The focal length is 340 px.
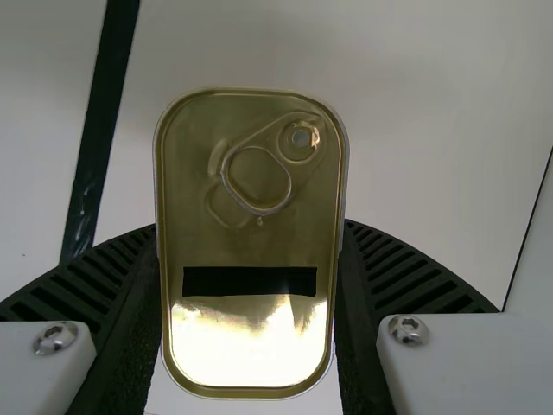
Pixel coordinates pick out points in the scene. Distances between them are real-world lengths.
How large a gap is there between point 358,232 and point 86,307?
0.078m

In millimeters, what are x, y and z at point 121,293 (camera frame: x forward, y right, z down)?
(83, -38, 21)

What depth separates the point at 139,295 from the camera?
0.083 m

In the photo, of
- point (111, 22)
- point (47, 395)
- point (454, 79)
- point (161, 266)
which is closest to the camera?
point (47, 395)

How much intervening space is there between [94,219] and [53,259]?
37 millimetres

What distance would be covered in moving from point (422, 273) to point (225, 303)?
56 millimetres

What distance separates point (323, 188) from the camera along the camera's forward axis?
0.326 feet

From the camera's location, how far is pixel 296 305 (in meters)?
0.103

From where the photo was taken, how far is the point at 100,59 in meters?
0.200

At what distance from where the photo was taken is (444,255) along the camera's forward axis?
248 millimetres

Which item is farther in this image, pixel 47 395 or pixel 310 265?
pixel 310 265

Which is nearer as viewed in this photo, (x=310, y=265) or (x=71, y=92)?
(x=310, y=265)

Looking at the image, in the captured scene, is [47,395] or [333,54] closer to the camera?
[47,395]

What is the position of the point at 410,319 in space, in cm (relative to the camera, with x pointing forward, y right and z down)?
(6.4, 2.6, 2.1)

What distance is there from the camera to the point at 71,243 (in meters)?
0.211

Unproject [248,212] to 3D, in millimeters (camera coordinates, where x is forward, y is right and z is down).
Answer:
(99, -8, 1)

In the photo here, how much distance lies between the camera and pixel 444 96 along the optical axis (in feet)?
0.762

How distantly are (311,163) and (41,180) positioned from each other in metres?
0.185

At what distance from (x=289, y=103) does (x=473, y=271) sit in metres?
0.226

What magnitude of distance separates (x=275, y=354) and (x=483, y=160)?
0.218 meters

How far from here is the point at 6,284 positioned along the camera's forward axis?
8.18 inches

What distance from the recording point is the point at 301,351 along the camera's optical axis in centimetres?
10.4

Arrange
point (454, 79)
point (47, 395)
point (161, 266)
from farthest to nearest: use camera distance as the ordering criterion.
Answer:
point (454, 79) > point (161, 266) > point (47, 395)
